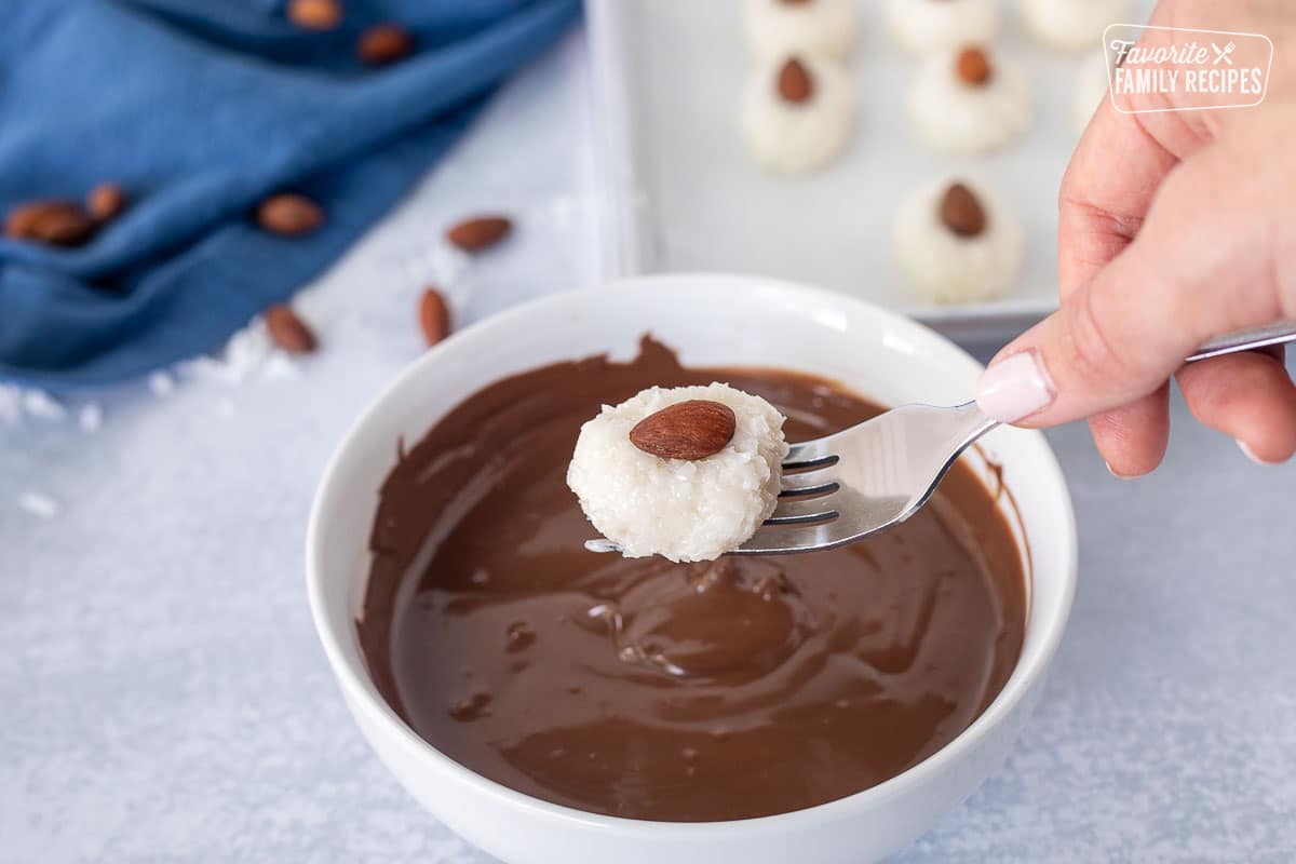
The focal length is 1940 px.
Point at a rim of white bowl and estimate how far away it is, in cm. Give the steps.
Pixel: (602, 822)
Edges: (306, 557), (1063, 624)
Apparent span = √((1063 − 306)² + (624 − 557)²) = 760 px
True span ≈ 15.8 cm
Depth = focal length × true span ÷ apparent span = 1940 × 15.8 ÷ 760 = 40.3 cm
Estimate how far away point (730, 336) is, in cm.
49.3
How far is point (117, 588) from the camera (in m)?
0.53
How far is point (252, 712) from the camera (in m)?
0.49
